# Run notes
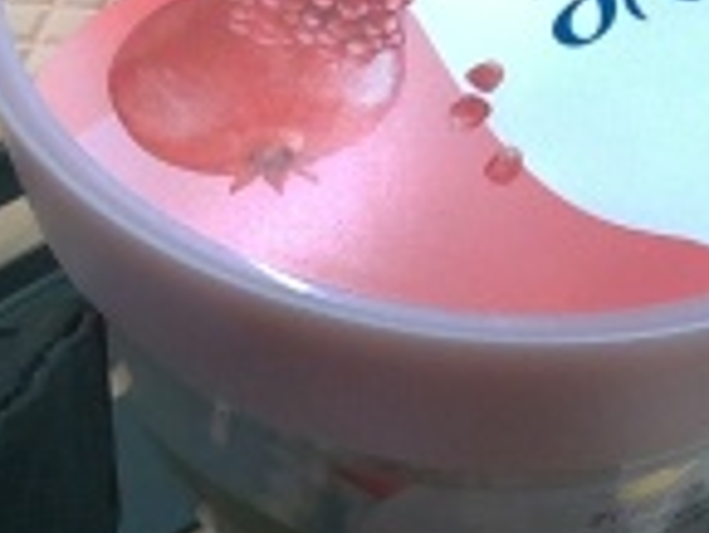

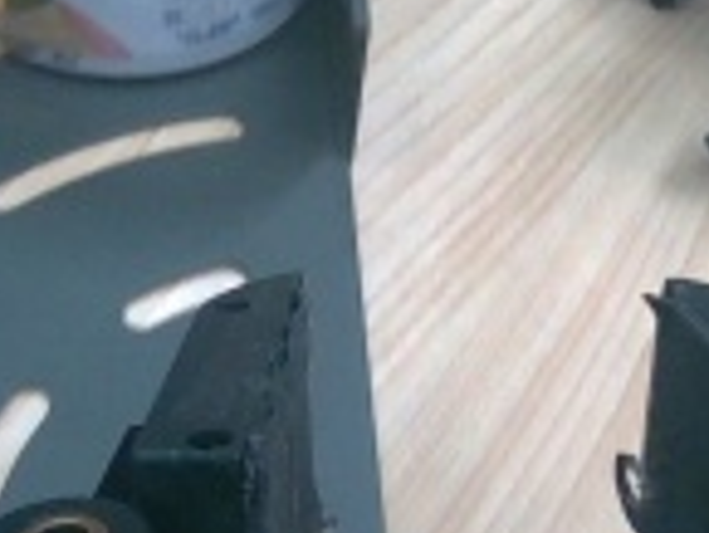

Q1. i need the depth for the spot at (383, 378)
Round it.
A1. 21 centimeters

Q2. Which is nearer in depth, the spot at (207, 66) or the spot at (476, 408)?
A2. the spot at (476, 408)

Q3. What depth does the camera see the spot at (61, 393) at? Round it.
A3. 20 centimeters

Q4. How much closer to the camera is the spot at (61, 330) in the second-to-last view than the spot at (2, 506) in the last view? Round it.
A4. 9 centimeters

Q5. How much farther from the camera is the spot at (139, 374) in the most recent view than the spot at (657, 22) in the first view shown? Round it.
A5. 12 centimeters

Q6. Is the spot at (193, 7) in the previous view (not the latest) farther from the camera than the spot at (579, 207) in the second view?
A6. no

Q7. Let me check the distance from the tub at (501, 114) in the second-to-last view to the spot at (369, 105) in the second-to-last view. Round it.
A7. 1 centimeter

